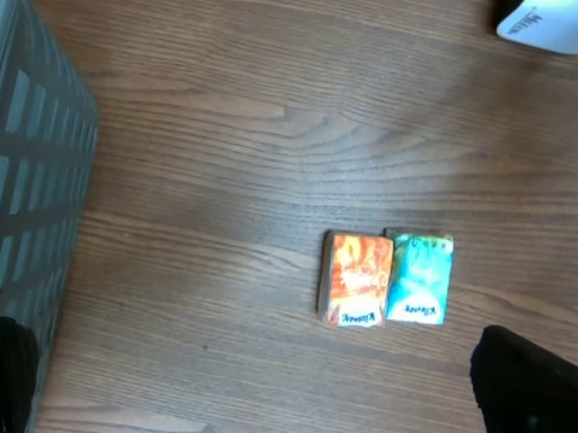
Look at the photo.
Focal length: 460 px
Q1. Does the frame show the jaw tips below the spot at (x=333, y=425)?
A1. No.

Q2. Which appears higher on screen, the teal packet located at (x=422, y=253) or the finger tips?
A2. In the image, the teal packet located at (x=422, y=253) appears higher than the finger tips.

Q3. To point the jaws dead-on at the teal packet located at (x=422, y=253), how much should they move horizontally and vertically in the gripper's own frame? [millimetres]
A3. It's 142 millimetres to the right and 145 millimetres down.

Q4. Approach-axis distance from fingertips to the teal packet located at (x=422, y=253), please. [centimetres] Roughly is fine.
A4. About 24 centimetres.

